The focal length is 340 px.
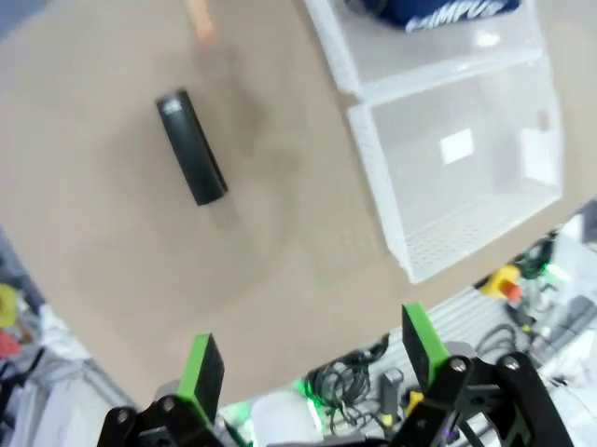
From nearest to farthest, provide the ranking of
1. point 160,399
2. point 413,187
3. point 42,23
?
point 160,399, point 42,23, point 413,187

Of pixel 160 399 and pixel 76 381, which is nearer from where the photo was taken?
pixel 160 399

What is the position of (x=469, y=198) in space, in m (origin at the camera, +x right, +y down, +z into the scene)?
(0.241, -0.043, 0.441)

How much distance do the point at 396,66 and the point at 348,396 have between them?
2.083 feet

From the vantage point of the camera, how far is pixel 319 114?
13.96 inches

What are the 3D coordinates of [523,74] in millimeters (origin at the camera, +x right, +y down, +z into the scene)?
(308, -214, 360)

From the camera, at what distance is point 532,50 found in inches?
12.18

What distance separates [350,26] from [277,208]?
22.3 cm

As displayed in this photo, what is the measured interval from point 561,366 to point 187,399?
48.00 inches

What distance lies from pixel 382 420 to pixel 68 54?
928mm

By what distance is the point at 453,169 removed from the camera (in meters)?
0.418

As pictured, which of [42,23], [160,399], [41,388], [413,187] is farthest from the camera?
[41,388]

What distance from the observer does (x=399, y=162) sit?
0.395 m

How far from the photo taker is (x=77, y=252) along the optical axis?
1.101 feet

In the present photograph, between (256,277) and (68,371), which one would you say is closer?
(256,277)

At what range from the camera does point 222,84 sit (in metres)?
0.319

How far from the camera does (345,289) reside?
0.442m

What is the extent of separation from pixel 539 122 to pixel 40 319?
1725mm

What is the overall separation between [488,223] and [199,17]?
1.402ft

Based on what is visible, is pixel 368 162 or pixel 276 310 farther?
pixel 276 310

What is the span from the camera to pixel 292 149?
361mm

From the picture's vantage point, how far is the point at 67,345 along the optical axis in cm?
121.4

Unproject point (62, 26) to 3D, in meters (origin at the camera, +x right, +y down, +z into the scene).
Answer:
(-0.256, -0.217, 0.248)
